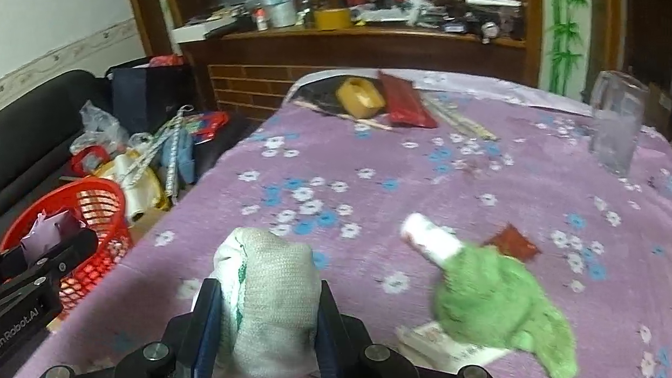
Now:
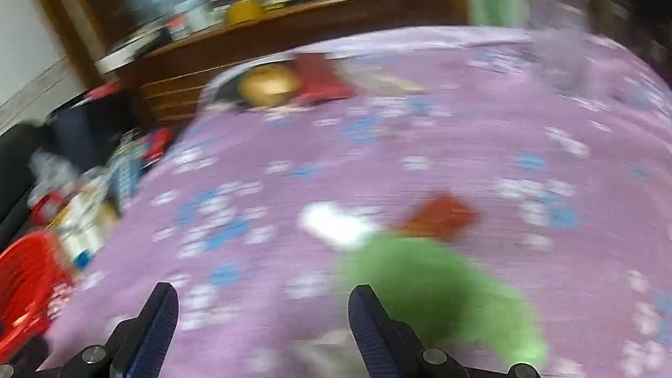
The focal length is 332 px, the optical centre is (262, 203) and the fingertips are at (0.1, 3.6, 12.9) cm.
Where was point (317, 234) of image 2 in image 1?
[412, 240]
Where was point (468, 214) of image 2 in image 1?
[529, 251]
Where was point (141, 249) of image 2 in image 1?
[220, 220]
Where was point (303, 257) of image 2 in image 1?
[388, 257]
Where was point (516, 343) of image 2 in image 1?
[558, 359]
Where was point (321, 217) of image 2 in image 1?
[417, 227]
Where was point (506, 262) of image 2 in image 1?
[552, 295]
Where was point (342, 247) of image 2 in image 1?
[433, 256]
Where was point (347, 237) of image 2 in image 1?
[438, 248]
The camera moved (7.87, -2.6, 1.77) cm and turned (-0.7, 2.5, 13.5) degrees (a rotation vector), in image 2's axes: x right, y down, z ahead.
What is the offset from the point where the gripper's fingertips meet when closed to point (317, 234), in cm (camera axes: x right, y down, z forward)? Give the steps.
In image 1: (412, 240)
Lens distortion: too large to triangulate
Depth by eye ≈ 26.9 cm
Right of the camera = (x - centre x) × depth / focal length = (317 - 262) × 26.9 / 332 = 4.5 cm
Down from the camera = (y - centre y) × depth / focal length = (234 - 203) × 26.9 / 332 = 2.5 cm
From the fingertips = (right, down, depth) - fingertips = (4.5, 2.5, 26.9) - (0.1, 3.6, 12.9) = (4.4, -1.1, 14.0) cm
Between the fingers? no
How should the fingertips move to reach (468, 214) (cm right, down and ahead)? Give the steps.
In image 1: (529, 251)
Lens distortion: too large to triangulate
Depth by eye ≈ 21.7 cm
Right of the camera ≈ 15.7 cm
Down from the camera ≈ 0.9 cm
From the fingertips = (right, down, depth) - fingertips = (15.7, 0.9, 21.7) - (0.1, 3.6, 12.9) = (15.6, -2.7, 8.8) cm
Between the fingers? no
